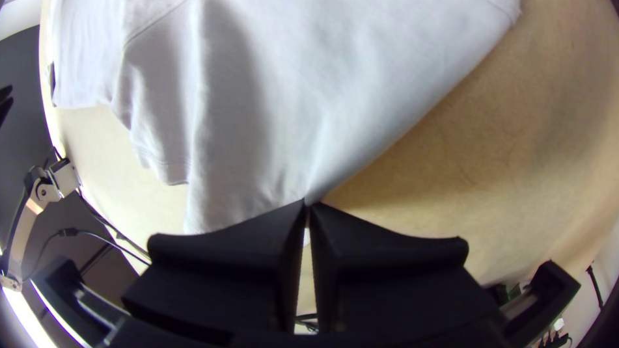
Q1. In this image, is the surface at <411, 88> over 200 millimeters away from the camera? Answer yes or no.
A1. no

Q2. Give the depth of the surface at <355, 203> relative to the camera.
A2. Roughly 10.8 centimeters.

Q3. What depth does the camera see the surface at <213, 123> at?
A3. Somewhere near 9.5 centimeters.

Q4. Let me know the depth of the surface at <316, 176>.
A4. The surface at <316, 176> sits about 10.3 centimeters away.

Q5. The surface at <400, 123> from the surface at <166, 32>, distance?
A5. ~11.8 centimeters

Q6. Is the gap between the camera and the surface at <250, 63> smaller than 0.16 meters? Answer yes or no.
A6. yes

